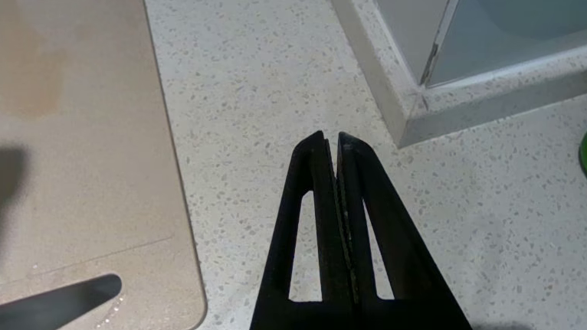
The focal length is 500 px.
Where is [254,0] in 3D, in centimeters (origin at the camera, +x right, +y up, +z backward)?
(-3.5, 14.3, -42.7)

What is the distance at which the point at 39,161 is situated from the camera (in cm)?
36.5

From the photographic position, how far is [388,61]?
1.129 feet

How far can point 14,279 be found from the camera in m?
0.33

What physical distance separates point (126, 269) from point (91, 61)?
178 millimetres

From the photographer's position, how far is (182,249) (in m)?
0.34

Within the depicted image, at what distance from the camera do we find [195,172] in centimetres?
36.1

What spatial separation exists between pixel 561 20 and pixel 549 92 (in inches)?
2.66

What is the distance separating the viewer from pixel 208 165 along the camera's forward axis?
0.36m

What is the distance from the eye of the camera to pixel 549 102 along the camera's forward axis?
0.37 meters

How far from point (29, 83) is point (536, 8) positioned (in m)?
0.37

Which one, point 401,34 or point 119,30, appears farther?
point 119,30

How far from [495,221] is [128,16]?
33.6 cm

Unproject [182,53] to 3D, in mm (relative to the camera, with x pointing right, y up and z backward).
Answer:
(-92, 92, -406)

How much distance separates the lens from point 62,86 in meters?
0.39

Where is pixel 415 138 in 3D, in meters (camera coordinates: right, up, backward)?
(0.088, 0.020, -0.358)

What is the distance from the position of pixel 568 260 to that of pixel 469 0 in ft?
0.61

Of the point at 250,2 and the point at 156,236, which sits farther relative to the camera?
the point at 250,2

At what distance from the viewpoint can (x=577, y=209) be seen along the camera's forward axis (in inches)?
13.46

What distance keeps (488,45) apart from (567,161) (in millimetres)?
118

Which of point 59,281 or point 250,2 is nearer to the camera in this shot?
point 59,281
